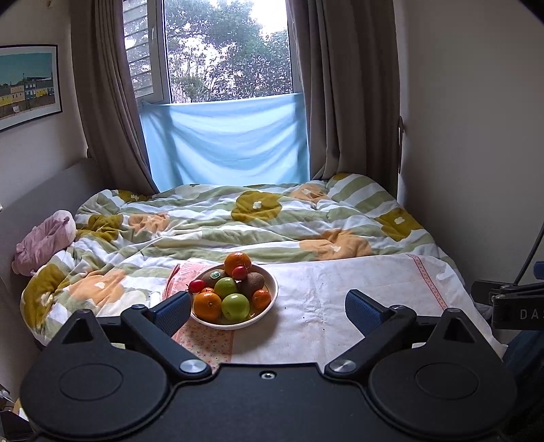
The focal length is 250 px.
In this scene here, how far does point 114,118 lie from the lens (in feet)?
4.262

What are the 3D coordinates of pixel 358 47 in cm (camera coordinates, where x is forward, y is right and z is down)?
(109.7, 52.2, -108.8)

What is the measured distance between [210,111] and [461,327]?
1762 millimetres

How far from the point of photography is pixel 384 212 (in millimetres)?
1158

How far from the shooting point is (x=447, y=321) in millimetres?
74

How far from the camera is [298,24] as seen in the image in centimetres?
107.4

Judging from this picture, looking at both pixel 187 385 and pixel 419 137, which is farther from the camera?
pixel 419 137

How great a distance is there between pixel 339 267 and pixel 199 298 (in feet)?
1.121

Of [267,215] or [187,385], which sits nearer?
[187,385]

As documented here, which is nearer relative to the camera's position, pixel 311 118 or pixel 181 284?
pixel 181 284

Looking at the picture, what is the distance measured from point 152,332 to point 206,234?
103.3cm

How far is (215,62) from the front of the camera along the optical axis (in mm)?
1389

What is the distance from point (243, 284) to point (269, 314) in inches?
3.21

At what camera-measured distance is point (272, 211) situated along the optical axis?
1.174 m

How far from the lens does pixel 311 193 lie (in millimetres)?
1387

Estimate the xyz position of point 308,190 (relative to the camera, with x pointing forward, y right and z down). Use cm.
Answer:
(141.4, 22.9, -25.8)

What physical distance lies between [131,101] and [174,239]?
1.067 m

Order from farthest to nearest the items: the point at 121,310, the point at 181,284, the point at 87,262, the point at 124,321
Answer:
the point at 87,262 → the point at 121,310 → the point at 181,284 → the point at 124,321

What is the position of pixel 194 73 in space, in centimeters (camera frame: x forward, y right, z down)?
(141.8, -50.3, -110.6)

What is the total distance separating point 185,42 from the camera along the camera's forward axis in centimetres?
129.4

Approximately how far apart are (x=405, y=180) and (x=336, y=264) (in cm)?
117.6

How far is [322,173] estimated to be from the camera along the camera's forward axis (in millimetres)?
1540

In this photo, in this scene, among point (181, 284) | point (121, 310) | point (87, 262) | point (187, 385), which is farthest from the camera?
point (87, 262)
